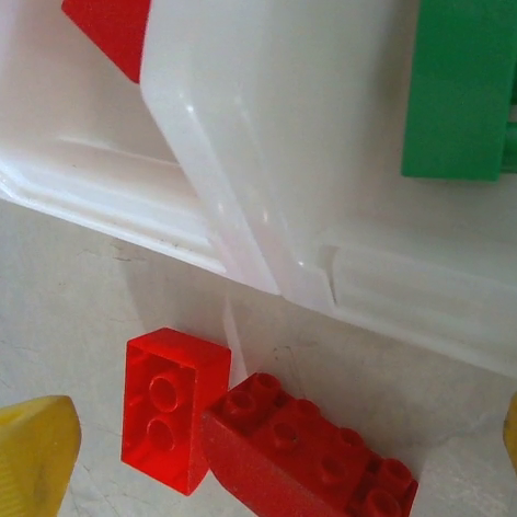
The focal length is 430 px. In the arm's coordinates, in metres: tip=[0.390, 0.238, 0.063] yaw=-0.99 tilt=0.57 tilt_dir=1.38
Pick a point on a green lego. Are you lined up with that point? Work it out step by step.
Green lego: at (475, 68)
Going straight down, the gripper lands at: (354, 355)
Offset right in the image ≈ 0.034 m
Offset up in the image ≈ 0.071 m
Image right, in the arm's axes = (cos(yaw), sin(yaw)) = (cos(-0.99), sin(-0.99)) = (0.549, -0.836)
Image up, in the arm's axes = (-sin(yaw), cos(yaw)) = (0.836, 0.549)
Move = offset right × image right + offset up × image up = 0.034 × (0.549, -0.836) + 0.071 × (0.836, 0.549) = (0.078, 0.011) m
Goal = tip + move = (0.390, 0.238) + (0.078, 0.011) = (0.468, 0.249) m
Distance to move = √(0.078² + 0.011²) = 0.079 m
Lined up (within 0.02 m)? 0.079 ≥ 0.02, so no
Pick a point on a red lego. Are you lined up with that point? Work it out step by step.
Red lego: at (175, 369)
Going straight down, the gripper lands at: (354, 355)
Offset right in the image ≈ -0.057 m
Offset up in the image ≈ -0.006 m
Image right, in the arm's axes = (cos(yaw), sin(yaw)) = (cos(-0.99), sin(-0.99)) = (0.549, -0.836)
Image up, in the arm's axes = (-sin(yaw), cos(yaw)) = (0.836, 0.549)
Move = offset right × image right + offset up × image up = -0.057 × (0.549, -0.836) + (-0.006) × (0.836, 0.549) = (-0.036, 0.044) m
Goal = tip + move = (0.390, 0.238) + (-0.036, 0.044) = (0.354, 0.282) m
Distance to move = √((-0.036)² + 0.044²) = 0.057 m
Lined up (within 0.02 m)? 0.057 ≥ 0.02, so no
